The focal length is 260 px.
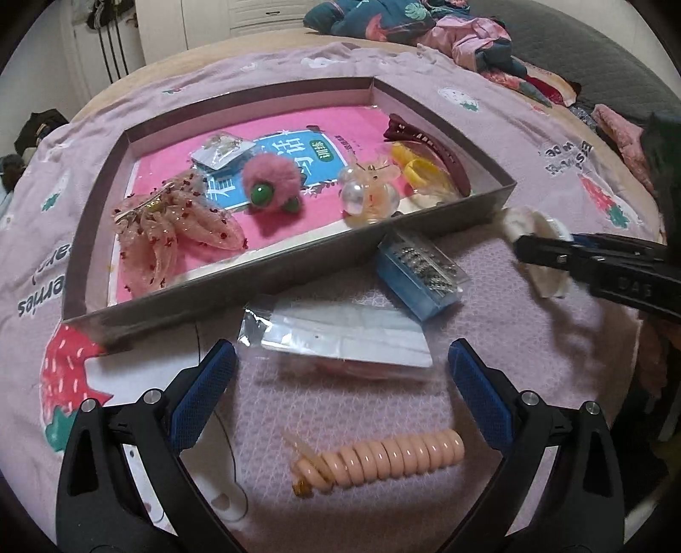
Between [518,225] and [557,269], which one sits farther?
[518,225]

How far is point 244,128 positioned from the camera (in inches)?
9.11

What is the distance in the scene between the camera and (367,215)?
6.21 inches

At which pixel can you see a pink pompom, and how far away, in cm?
(267, 187), 14.3 cm

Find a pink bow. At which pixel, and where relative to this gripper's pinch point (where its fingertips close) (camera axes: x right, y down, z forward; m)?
[170,225], offset (-0.096, -0.061, -0.006)

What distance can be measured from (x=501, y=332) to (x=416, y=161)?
0.14m

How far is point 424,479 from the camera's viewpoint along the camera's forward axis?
0.277 ft

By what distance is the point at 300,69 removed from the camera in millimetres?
334

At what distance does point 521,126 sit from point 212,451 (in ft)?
1.67

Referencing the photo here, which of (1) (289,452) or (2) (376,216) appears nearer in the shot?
(1) (289,452)

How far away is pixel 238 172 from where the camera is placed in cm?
18.5

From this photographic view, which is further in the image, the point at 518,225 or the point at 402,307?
the point at 518,225

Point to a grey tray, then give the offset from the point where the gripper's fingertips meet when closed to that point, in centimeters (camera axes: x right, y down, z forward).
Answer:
[297, 264], offset (-1.9, -3.8, -1.5)

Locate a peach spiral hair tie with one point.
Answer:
(375,463)

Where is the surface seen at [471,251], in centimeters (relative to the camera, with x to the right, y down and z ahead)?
(8.8, -1.3, 16.1)

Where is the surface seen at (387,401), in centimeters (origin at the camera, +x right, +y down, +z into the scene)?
(2.1, 5.8, 10.6)

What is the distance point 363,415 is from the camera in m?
0.10

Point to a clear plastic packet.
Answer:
(340, 335)

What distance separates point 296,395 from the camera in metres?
0.10

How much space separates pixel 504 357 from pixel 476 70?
0.87m

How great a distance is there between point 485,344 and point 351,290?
0.08 meters

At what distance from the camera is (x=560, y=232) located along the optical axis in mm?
132
